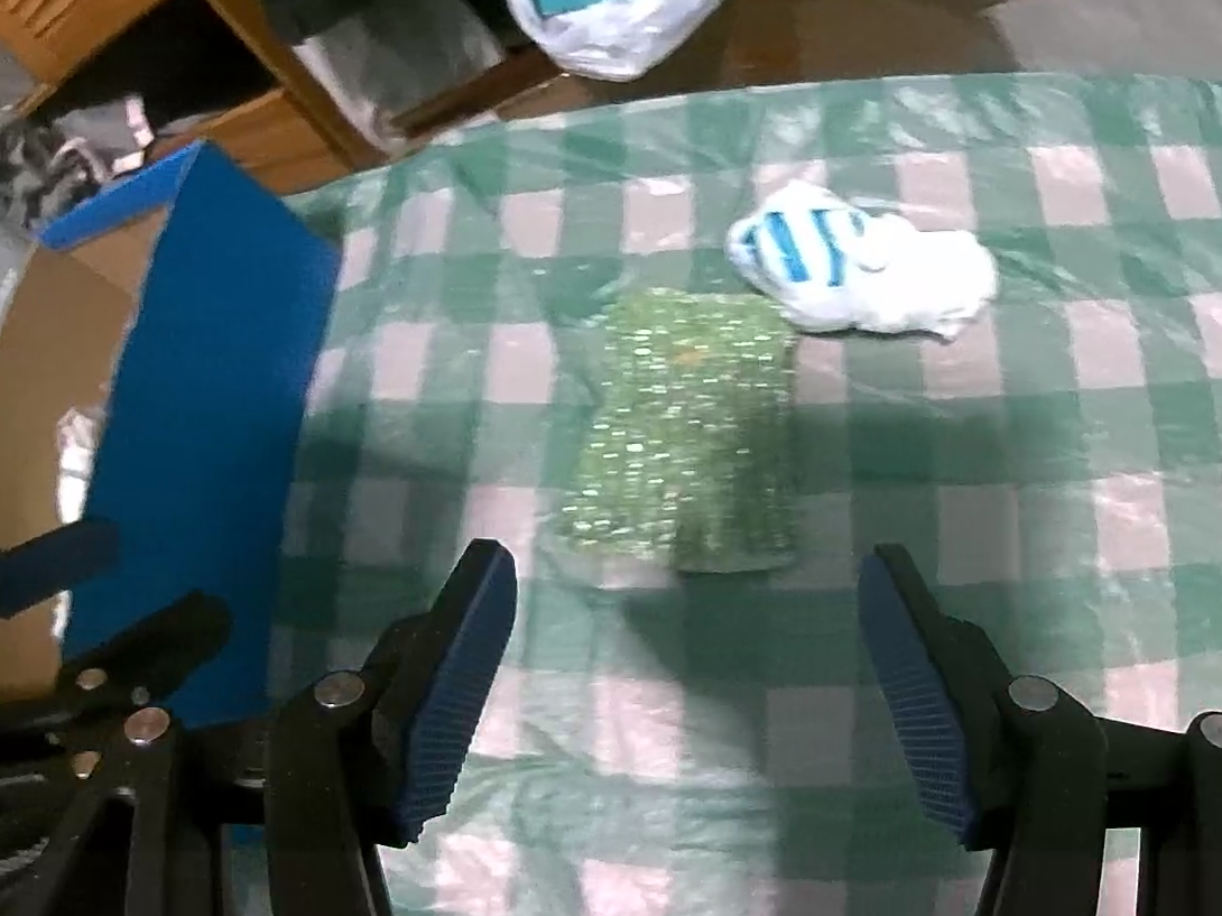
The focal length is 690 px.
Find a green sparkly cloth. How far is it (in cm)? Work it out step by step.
Pixel: (686, 432)
Endpoints: (672, 575), (675, 290)
Span in pixels = √((675 - 672)² + (575 - 290)²) = 285 px
Actual span ≈ 10.7 cm
Depth = focal length · actual span / span in pixels = 690 · 10.7 / 285 = 25.9 cm
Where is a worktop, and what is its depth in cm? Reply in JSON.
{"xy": [1220, 443], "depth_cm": 20.5}
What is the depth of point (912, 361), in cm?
25.1
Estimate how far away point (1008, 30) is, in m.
0.747
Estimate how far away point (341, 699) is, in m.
0.071
